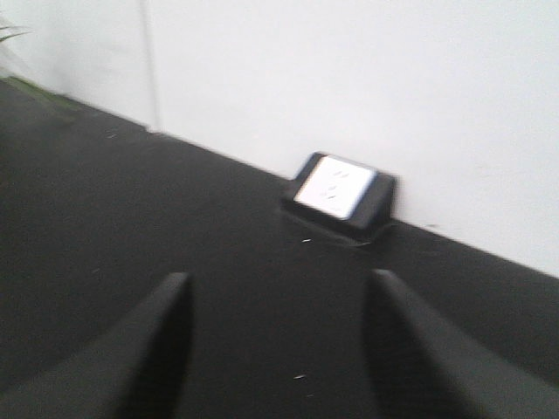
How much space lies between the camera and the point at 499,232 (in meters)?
0.557

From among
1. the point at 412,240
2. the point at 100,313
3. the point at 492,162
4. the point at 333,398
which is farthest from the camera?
the point at 412,240

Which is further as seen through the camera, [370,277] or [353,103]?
[353,103]

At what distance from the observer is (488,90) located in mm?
498

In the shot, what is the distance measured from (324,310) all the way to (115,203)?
1.280ft

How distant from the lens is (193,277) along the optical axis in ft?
1.756

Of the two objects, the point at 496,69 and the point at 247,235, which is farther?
the point at 247,235

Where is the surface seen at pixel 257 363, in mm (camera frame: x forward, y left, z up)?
(424, 23, -164)

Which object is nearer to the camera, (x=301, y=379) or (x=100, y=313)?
(x=301, y=379)

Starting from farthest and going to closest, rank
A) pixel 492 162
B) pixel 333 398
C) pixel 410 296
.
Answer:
pixel 492 162
pixel 333 398
pixel 410 296

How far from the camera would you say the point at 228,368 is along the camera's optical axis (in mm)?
418

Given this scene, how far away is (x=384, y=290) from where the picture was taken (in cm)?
10.5

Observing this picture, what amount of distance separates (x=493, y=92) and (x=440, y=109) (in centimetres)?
6.4

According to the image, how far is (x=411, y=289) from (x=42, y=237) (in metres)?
0.501

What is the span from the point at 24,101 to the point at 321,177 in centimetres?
89.3

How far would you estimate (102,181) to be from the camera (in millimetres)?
757

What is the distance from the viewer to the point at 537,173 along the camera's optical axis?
1.640 feet

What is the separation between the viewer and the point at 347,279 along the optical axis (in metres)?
0.532

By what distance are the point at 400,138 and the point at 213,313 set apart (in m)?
0.337

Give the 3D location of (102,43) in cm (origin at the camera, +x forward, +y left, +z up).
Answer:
(98.2, 40.0, 34.5)

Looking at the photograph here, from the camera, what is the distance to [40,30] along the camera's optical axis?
1.142 metres

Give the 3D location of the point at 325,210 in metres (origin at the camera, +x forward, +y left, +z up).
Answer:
(0.615, -0.064, -0.021)

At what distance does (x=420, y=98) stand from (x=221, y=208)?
33.1 cm
